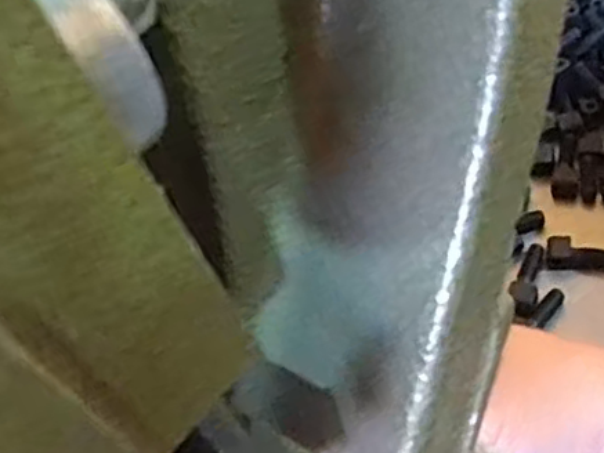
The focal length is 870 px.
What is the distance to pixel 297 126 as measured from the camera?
0.405 ft

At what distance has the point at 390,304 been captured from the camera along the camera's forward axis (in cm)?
12.3

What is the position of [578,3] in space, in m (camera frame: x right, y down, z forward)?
(0.152, -0.126, 0.474)

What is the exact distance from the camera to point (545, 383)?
25.5 centimetres

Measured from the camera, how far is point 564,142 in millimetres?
427

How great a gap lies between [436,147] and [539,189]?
321mm

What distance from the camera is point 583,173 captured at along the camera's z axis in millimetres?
414

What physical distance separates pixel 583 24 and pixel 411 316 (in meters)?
0.391

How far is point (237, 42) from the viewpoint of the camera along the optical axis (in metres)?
0.111

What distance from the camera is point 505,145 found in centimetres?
10.9

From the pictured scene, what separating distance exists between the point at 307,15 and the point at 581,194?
32.4cm

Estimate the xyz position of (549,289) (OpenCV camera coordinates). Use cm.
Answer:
(11.1, 2.8, 38.2)

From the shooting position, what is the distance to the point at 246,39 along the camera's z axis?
11.2 cm

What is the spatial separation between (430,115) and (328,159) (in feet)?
0.059

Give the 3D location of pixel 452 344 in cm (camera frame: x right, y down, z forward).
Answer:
(2.1, 1.7, 12.1)

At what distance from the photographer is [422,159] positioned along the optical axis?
0.114 m
